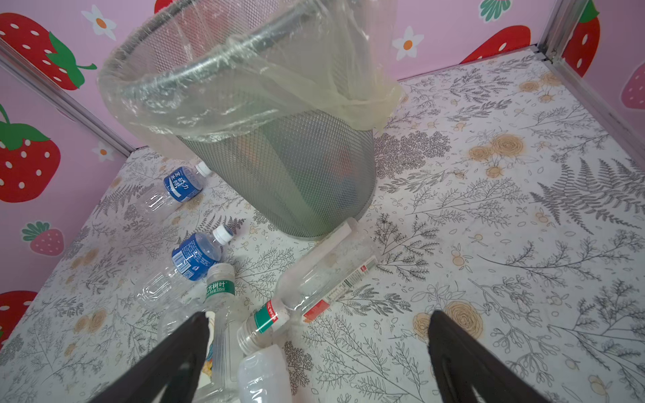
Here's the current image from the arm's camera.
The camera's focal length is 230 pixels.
> Shifting the gripper to the camera's right: is that moving closer to the blue-labelled bottle at pixel column 162, row 287?
no
> If the gripper's shell got scuffed by the blue-labelled bottle at pixel column 162, row 287, which side, left or right in the camera's view, would the scuff least likely be on?
right
